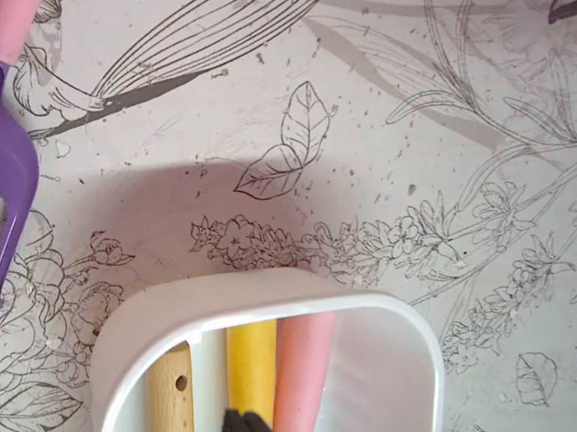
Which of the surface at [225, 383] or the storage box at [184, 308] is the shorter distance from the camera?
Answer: storage box at [184, 308]
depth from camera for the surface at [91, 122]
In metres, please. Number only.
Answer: 0.221
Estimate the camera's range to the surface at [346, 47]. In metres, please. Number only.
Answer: 0.288
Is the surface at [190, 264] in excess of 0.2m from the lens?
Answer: Yes
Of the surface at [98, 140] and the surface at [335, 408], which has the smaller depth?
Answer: surface at [98, 140]
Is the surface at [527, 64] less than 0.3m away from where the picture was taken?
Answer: No
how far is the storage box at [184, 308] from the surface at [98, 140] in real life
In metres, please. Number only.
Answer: 0.082
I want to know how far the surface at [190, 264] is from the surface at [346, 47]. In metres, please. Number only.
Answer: 0.136
